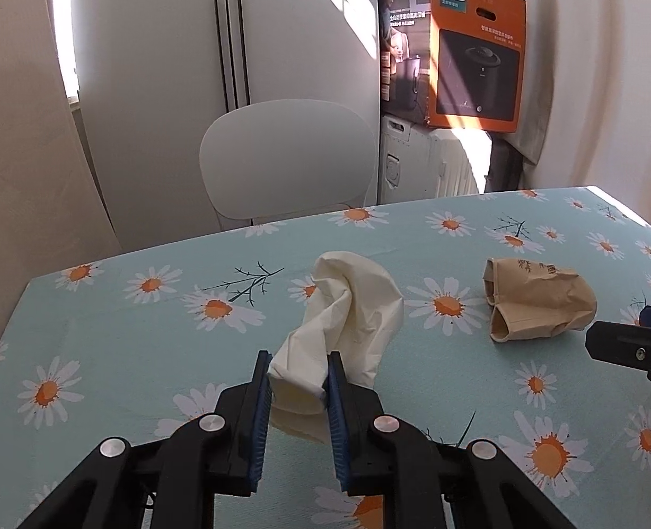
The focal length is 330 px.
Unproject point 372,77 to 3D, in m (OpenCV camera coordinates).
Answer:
(0.176, -0.647, 0.994)

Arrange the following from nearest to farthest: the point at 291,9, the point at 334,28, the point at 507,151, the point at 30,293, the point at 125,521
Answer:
the point at 125,521 → the point at 30,293 → the point at 291,9 → the point at 334,28 → the point at 507,151

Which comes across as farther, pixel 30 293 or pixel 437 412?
pixel 30 293

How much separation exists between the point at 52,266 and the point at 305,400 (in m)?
0.419

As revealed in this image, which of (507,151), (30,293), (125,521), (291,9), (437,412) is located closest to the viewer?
(125,521)

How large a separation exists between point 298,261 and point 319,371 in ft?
0.595

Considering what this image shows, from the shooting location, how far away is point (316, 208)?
0.744 metres

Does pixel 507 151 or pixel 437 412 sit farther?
pixel 507 151

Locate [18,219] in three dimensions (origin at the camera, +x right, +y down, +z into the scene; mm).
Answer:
(-354, -60, 252)

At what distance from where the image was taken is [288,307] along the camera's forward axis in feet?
0.771

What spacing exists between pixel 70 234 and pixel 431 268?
499 millimetres

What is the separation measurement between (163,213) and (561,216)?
1084 millimetres

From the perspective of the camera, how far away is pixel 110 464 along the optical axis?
5.1 cm

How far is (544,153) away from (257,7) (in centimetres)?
106.1

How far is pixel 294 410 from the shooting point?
0.361ft

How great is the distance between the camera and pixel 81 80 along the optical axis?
2.155ft

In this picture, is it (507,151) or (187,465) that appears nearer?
(187,465)

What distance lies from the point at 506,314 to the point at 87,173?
0.657 meters

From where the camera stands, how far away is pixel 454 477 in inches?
2.41

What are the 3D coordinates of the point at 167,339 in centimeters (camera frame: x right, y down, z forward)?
(-11.0, 5.2, 20.6)

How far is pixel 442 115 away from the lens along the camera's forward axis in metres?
0.865

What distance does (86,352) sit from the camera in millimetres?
188

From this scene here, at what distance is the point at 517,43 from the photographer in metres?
0.768
